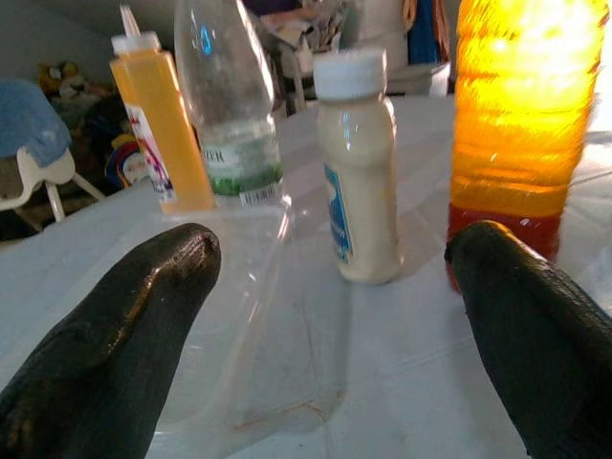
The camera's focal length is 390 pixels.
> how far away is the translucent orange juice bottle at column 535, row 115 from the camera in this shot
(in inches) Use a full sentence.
The translucent orange juice bottle at column 535, row 115 sits 6.3in from the camera.
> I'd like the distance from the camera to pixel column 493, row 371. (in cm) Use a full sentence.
The z-distance from the camera to pixel column 493, row 371 is 8.1cm.
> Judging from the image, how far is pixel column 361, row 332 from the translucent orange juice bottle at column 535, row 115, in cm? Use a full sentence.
The Euclidean distance from pixel column 361, row 332 to the translucent orange juice bottle at column 535, row 115 measures 13.9cm.
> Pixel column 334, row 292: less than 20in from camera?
Yes
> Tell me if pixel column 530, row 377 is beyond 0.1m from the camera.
No
